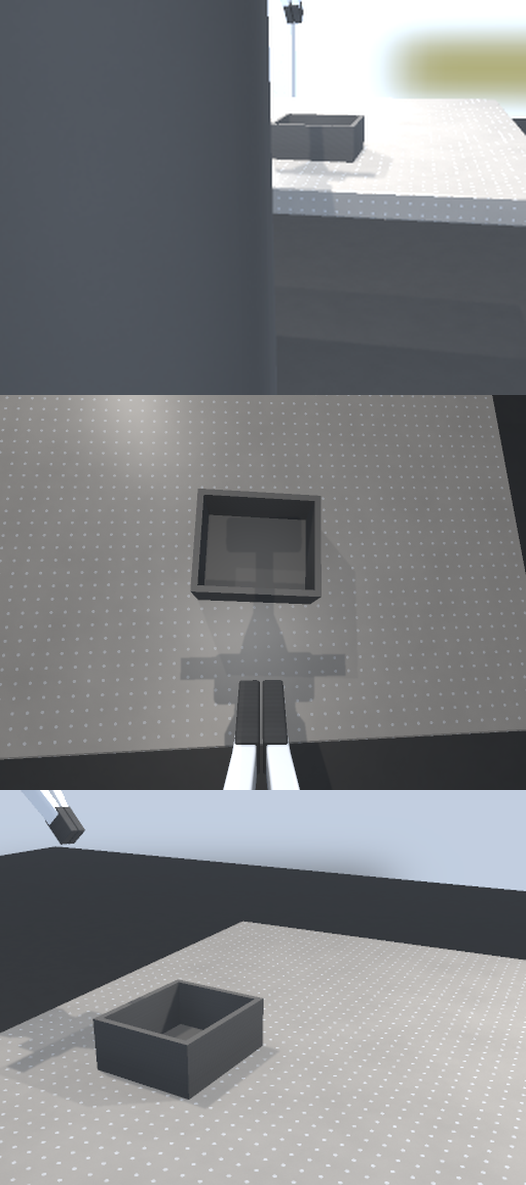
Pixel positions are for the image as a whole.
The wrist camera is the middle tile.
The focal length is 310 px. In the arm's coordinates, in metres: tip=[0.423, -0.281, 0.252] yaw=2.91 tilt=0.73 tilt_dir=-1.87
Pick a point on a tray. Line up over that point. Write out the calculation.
Tray: pixel (257, 547)
Going straight down, the gripper lands at: (250, 668)
Gap right in the image ≈ 0.006 m
Gap up in the image ≈ 0.117 m
Image right, in the arm's axes = (cos(yaw), sin(yaw)) = (cos(2.91), sin(2.91)) = (-0.973, 0.230)
Image up, in the arm's axes = (-sin(yaw), cos(yaw)) = (-0.230, -0.973)
Move = gap right × image right + gap up × image up = 0.006 × (-0.973, 0.230) + 0.117 × (-0.230, -0.973) = (-0.033, -0.112) m
Target = tip + move = (0.423, -0.281) + (-0.033, -0.112) = (0.390, -0.393) m
Distance to move = √((-0.033)² + (-0.112)²) = 0.117 m
Lined up already (within 0.02 m)? 0.117 ≥ 0.02, so no
